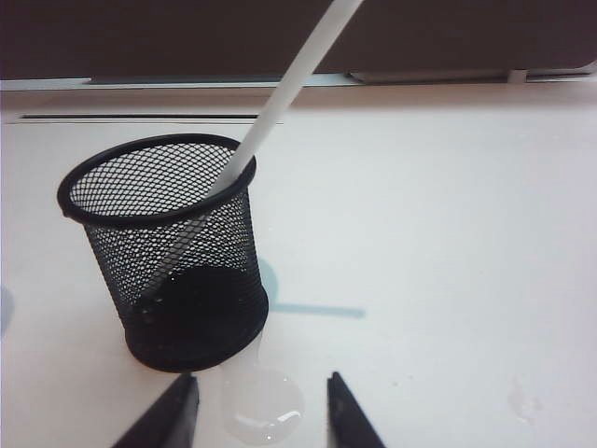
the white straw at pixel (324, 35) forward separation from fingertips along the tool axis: 9 cm
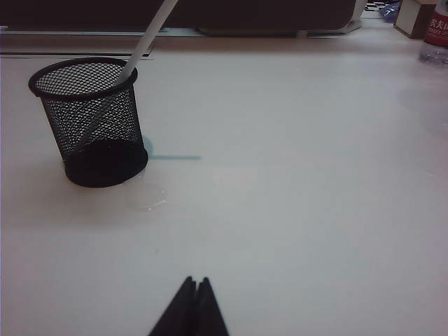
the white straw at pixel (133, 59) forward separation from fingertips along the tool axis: 21 cm
